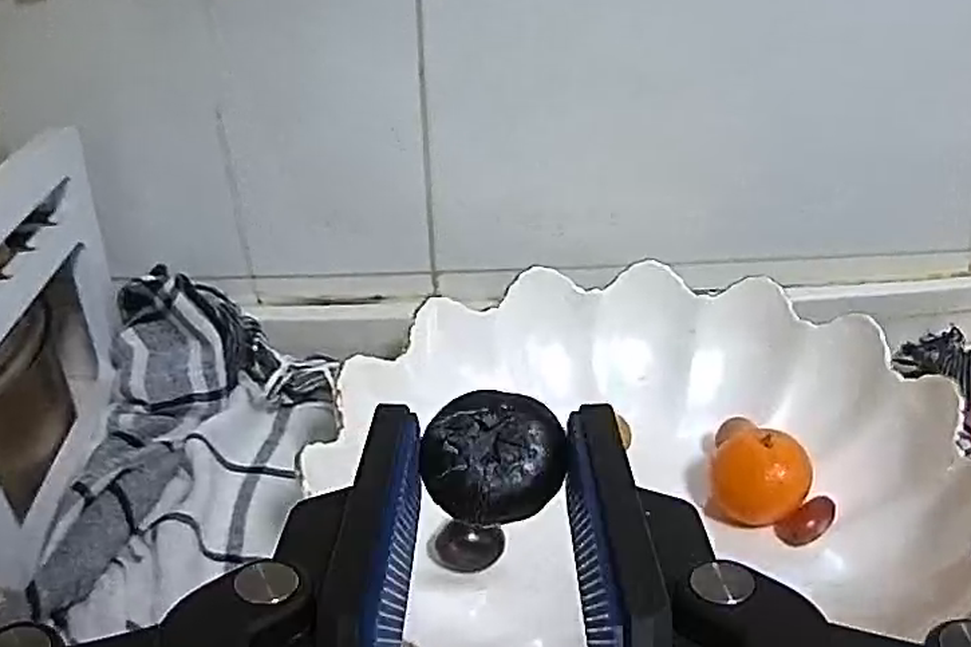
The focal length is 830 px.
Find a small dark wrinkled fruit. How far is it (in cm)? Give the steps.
Pixel: (492, 470)
Edge pixels: (493, 390), (493, 523)
Apparent size = 523 − 390 = 133 px
Real size ≈ 2.0 cm
Depth = focal length × real size ÷ apparent size = 830 × 2.0 ÷ 133 = 12.5 cm
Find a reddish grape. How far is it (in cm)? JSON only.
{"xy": [806, 521], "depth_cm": 32.9}
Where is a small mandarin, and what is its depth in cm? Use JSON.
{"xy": [760, 474], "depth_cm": 33.5}
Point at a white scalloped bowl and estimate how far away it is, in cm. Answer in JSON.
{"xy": [891, 381], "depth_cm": 35.9}
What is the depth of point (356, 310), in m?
0.461
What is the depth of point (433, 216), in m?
0.448
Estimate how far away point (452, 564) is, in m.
0.321
